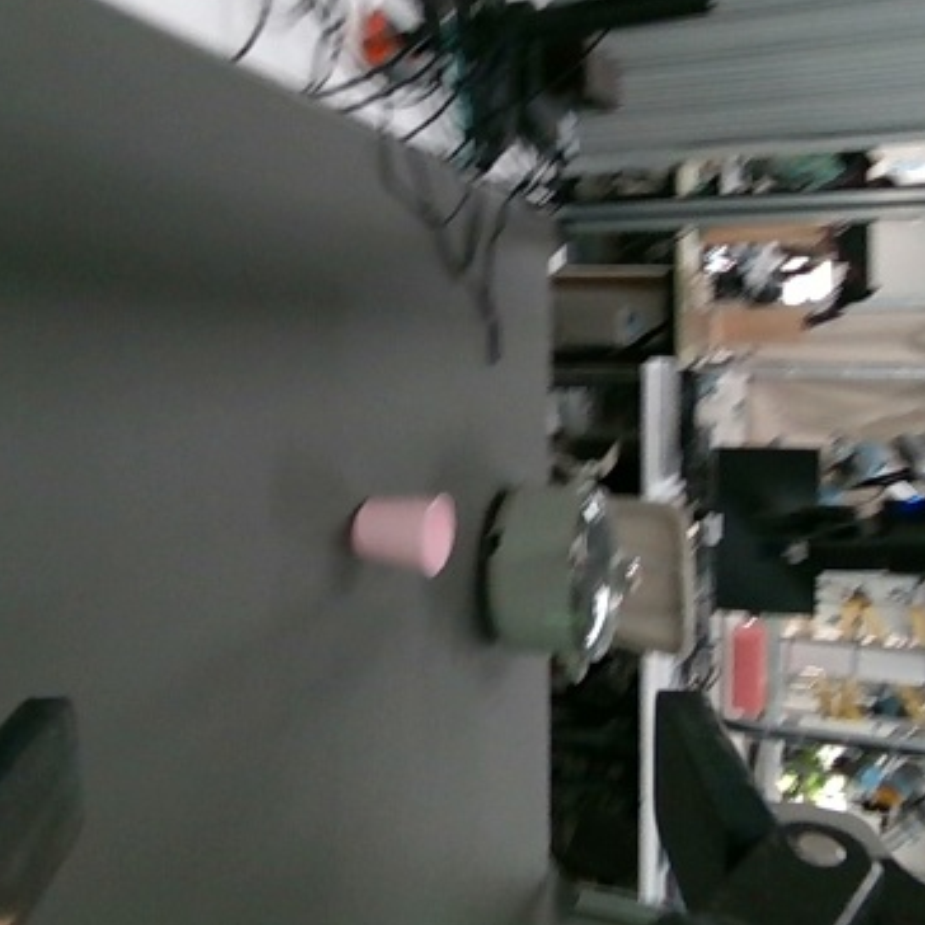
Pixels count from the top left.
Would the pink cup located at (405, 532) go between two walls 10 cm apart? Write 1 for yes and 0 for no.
1

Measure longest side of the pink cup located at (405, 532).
10.5 cm

